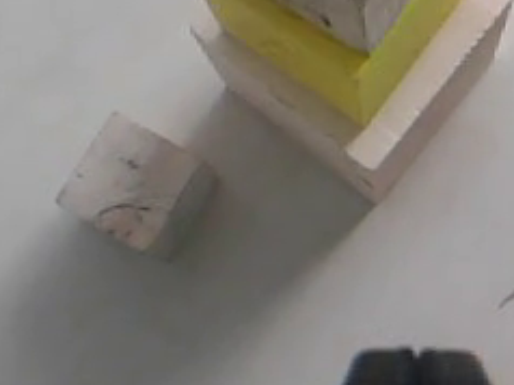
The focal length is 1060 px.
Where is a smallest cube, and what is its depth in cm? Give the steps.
Position in the image: (143, 189)
Opposite edges: (84, 155), (194, 221)
Apparent span = √((194 − 84)² + (221 − 155)²) = 128 px
Real span ≈ 4.7 cm
Depth = focal length × real span ÷ apparent span = 1060 × 4.7 ÷ 128 = 38.9 cm
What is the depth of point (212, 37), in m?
0.353
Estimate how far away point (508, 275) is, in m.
0.420
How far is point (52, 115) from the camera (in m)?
0.429
